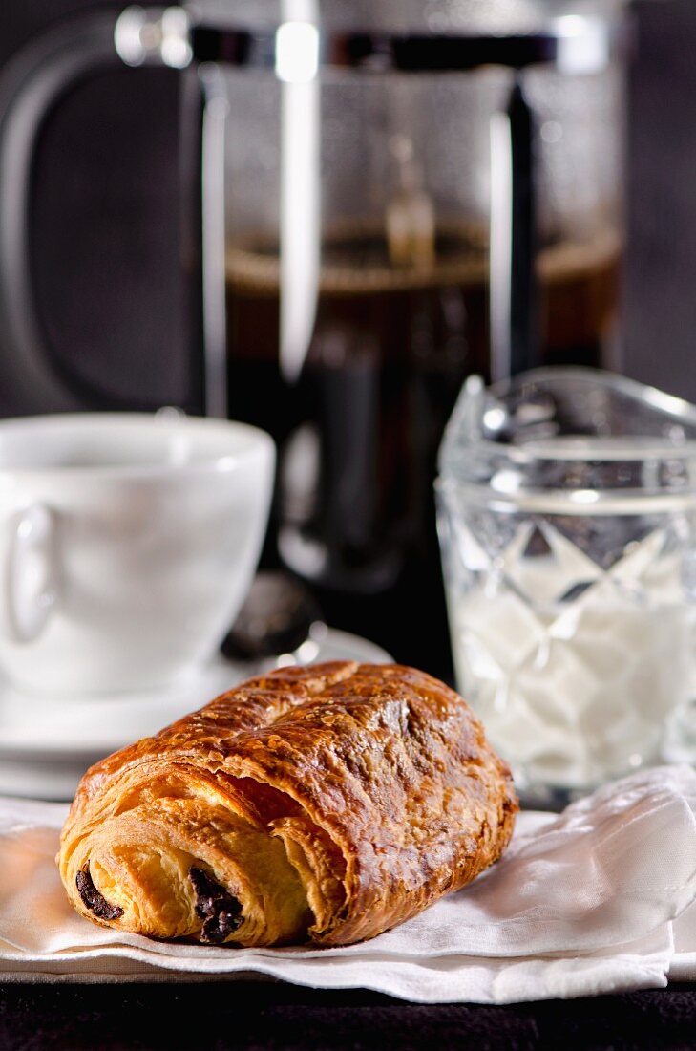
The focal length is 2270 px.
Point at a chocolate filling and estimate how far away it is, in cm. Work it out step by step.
Location: (214, 908)
Opposite edges: (199, 868), (225, 936)
Apparent size = sqrt((225 - 199)^2 + (936 - 868)^2) = 73 px
Physical size: about 1.7 cm
Depth = focal length * physical size / apparent size = 2270 * 1.7 / 73 = 52.9 cm
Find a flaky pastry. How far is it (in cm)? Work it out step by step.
Location: (292, 810)
Opposite edges: (59, 861), (503, 766)
Apparent size = sqrt((503 - 59)^2 + (861 - 766)^2) = 454 px
Physical size: about 10.5 cm
Depth = focal length * physical size / apparent size = 2270 * 10.5 / 454 = 52.5 cm
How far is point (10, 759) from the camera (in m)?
0.649
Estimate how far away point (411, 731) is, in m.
0.554
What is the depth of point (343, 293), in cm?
77.6
